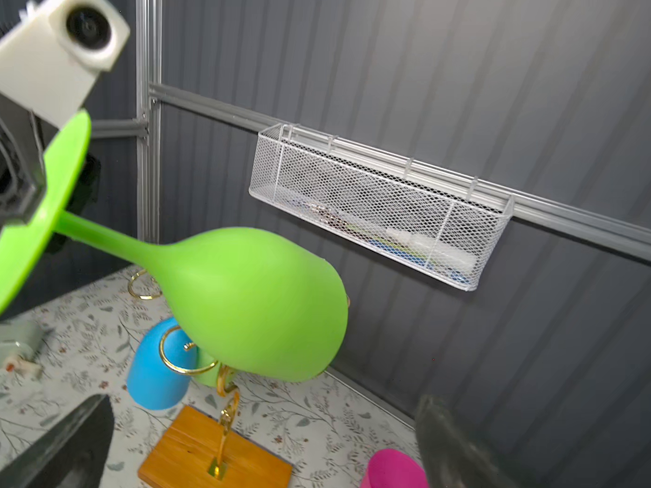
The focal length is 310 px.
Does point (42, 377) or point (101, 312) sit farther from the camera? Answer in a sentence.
Point (101, 312), it's more distant.

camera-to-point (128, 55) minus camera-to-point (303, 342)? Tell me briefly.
by 50.1 centimeters

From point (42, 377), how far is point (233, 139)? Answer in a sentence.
They're about 59.7 centimeters apart.

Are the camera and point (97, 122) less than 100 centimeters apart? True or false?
true

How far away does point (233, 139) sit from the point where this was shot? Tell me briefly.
About 70.4 centimeters from the camera.

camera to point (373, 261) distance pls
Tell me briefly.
Approximately 65.7 centimeters.

